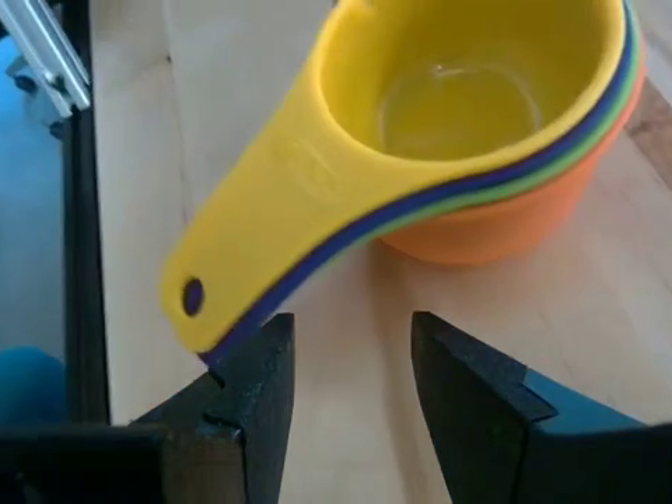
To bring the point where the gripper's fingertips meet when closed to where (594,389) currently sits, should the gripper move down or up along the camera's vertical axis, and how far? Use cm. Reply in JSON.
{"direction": "down", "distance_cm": 2.0}

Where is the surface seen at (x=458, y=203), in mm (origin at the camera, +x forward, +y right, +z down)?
(103, 27, -11)

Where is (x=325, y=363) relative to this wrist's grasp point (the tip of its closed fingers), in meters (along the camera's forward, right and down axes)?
(0.048, -0.009, 0.020)

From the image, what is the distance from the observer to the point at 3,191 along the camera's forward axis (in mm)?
1563

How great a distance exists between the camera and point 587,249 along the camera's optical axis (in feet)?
0.477

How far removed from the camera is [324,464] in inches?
5.73

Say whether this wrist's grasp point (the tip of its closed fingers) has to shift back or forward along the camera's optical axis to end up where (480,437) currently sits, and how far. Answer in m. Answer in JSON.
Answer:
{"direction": "back", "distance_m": 0.036}

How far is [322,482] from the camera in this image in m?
0.144

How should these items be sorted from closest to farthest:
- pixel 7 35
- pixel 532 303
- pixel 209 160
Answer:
pixel 532 303, pixel 209 160, pixel 7 35

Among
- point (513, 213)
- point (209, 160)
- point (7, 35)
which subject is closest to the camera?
point (513, 213)

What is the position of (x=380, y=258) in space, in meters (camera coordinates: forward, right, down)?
(0.165, 0.016, 0.002)

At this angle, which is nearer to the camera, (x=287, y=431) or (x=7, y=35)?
(x=287, y=431)

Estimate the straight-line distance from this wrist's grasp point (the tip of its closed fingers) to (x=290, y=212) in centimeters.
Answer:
3.3

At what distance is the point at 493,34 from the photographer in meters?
0.122

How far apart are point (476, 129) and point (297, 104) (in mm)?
53

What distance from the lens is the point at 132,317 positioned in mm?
189

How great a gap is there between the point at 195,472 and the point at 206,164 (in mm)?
183

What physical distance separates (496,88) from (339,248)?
0.067 m

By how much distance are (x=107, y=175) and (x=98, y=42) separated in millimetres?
104

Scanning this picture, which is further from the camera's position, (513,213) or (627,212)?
(627,212)

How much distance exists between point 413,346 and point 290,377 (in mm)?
31

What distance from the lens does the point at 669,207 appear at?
0.468 ft

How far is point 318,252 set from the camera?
105 millimetres

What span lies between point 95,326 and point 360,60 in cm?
15.5

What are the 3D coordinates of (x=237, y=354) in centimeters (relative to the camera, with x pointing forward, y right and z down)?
(8.0, -1.8, 1.8)

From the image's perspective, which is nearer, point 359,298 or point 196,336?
point 196,336

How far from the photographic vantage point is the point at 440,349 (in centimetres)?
8.8
